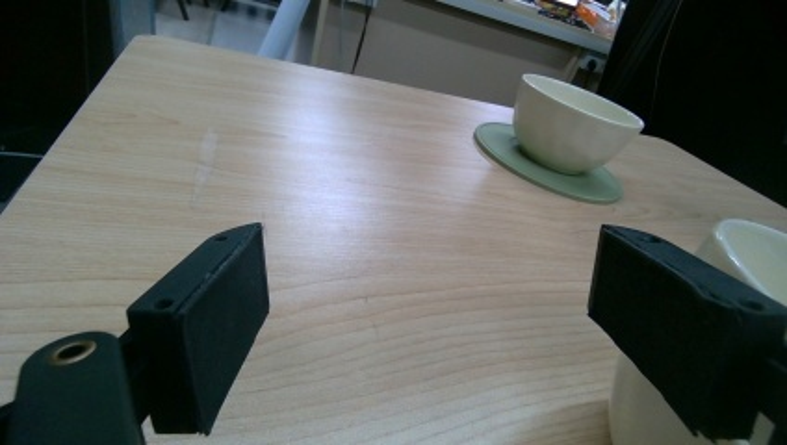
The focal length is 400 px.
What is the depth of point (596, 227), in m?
0.324
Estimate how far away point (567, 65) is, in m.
1.743
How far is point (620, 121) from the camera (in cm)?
40.0
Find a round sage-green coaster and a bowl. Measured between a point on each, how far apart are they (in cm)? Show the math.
Round sage-green coaster: pixel (594, 188), depth: about 38.2 cm
Bowl: pixel (574, 128), depth: about 34.2 cm
Gap across the image: about 6.1 cm
Depth gap = 38.2 - 34.2 = 4.0 cm
Distance = sqrt(gap across the image^2 + depth gap^2) = sqrt(6.1^2 + 4.0^2) = 7.3 cm
